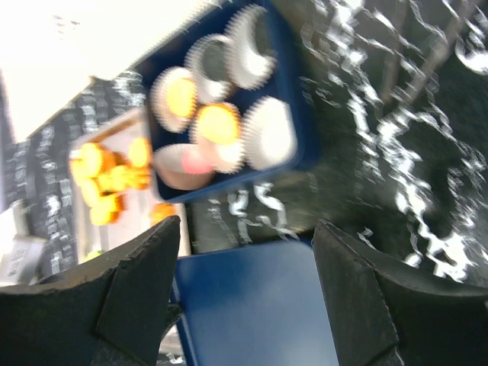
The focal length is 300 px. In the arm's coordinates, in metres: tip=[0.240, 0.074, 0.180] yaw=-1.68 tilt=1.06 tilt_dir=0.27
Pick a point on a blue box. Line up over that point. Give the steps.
Blue box: at (284, 87)
Spot straight below the gripper: (340, 216)
Offset right in the picture ≈ -0.029 m
Offset up in the picture ≈ 0.116 m
Picture right, in the arm's axes = (cos(yaw), sin(yaw)) = (cos(-1.68), sin(-1.68)) = (-0.109, -0.994)
Picture up, in the arm's axes = (-sin(yaw), cos(yaw)) = (0.994, -0.109)
Move = offset right · picture right + offset up · picture up = -0.029 · (-0.109, -0.994) + 0.116 · (0.994, -0.109) = (0.118, 0.016) m
Goal = tip + move = (0.240, 0.074) + (0.118, 0.016) = (0.358, 0.090) m
Distance to move = √(0.118² + 0.016²) = 0.119 m
Lined up before the move (within 0.02 m)? 0.119 ≥ 0.02, so no
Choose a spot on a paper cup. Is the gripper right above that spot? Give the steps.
Paper cup: at (249, 55)
Spot straight below the gripper: (340, 216)
Offset right in the picture ≈ -0.090 m
Offset up in the picture ≈ 0.180 m
Picture right, in the arm's axes = (cos(yaw), sin(yaw)) = (cos(-1.68), sin(-1.68)) = (-0.109, -0.994)
Picture up, in the arm's axes = (-sin(yaw), cos(yaw)) = (0.994, -0.109)
Move = offset right · picture right + offset up · picture up = -0.090 · (-0.109, -0.994) + 0.180 · (0.994, -0.109) = (0.189, 0.070) m
Goal = tip + move = (0.240, 0.074) + (0.189, 0.070) = (0.429, 0.144) m
Distance to move = √(0.189² + 0.070²) = 0.202 m
Lined up (within 0.02 m)? 0.202 ≥ 0.02, so no
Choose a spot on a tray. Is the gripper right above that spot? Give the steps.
Tray: at (116, 135)
Spot straight below the gripper: (340, 216)
Offset right in the picture ≈ -0.356 m
Offset up in the picture ≈ 0.128 m
Picture right, in the arm's axes = (cos(yaw), sin(yaw)) = (cos(-1.68), sin(-1.68)) = (-0.109, -0.994)
Picture up, in the arm's axes = (-sin(yaw), cos(yaw)) = (0.994, -0.109)
Move = offset right · picture right + offset up · picture up = -0.356 · (-0.109, -0.994) + 0.128 · (0.994, -0.109) = (0.166, 0.340) m
Goal = tip + move = (0.240, 0.074) + (0.166, 0.340) = (0.406, 0.414) m
Distance to move = √(0.166² + 0.340²) = 0.378 m
Lined up (within 0.02 m)? 0.378 ≥ 0.02, so no
